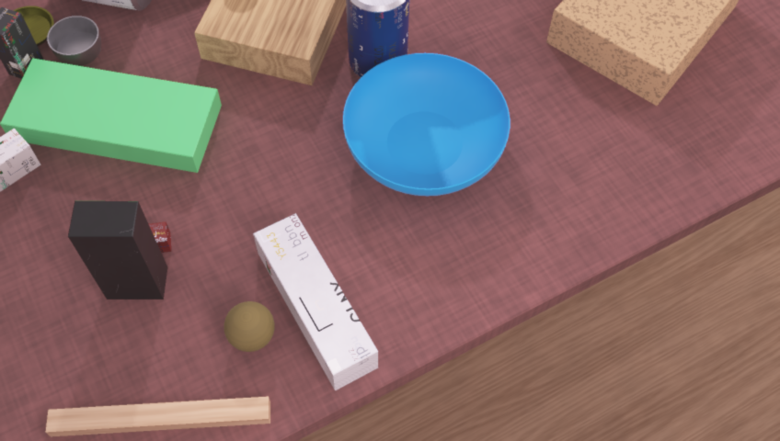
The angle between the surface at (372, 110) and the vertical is 60°.
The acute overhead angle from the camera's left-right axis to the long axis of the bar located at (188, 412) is 4°.
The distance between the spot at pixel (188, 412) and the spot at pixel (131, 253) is 6 in.
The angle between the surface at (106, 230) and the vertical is 90°.
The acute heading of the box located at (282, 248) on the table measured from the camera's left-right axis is 60°.
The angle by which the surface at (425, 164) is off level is 0°.
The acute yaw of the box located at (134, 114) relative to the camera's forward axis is 80°.
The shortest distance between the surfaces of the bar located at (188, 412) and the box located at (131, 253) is 4 in.
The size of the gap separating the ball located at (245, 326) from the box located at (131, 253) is 3 in.
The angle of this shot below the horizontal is 61°.
